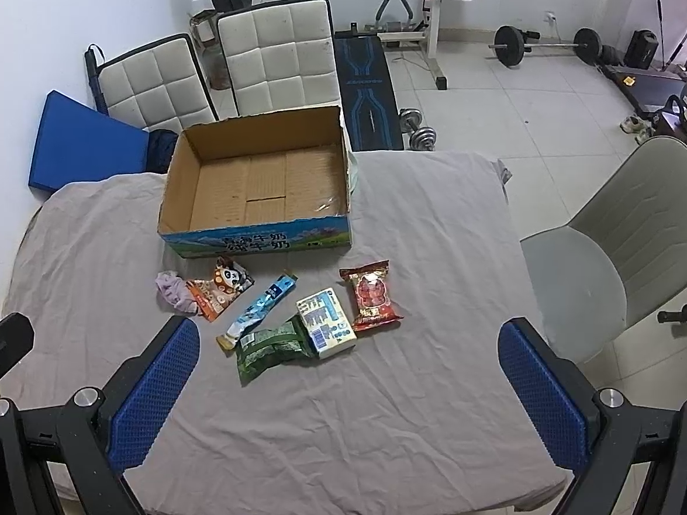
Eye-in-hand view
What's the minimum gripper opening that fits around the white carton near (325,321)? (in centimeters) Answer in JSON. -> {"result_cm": 6.4}
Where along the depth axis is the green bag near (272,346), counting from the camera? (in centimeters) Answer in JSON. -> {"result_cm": 51.8}
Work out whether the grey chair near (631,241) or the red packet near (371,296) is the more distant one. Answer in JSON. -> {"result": "grey chair"}
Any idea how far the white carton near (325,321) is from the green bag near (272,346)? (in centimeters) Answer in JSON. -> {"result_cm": 9.3}
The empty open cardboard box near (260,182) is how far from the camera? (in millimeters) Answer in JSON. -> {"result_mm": 737}
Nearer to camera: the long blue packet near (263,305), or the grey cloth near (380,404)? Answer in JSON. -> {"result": "grey cloth"}
